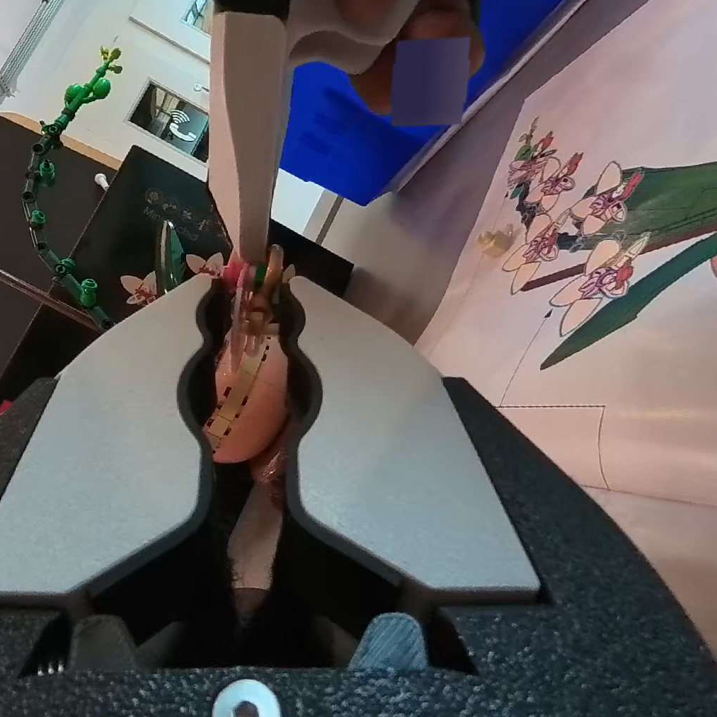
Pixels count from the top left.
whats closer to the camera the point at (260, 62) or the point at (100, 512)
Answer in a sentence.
The closer one is the point at (100, 512).
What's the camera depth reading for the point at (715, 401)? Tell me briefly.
About 0.130 meters.
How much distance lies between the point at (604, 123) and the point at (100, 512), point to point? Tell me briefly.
Best guess: 0.221 meters.
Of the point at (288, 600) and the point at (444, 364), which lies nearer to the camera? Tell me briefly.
The point at (288, 600), I think.
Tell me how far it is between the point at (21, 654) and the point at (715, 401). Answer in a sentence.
That's roughly 0.129 meters.
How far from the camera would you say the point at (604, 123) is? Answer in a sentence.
The camera is 0.223 meters from the point at (604, 123).
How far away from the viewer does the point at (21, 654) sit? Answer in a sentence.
I'd say 0.054 meters.
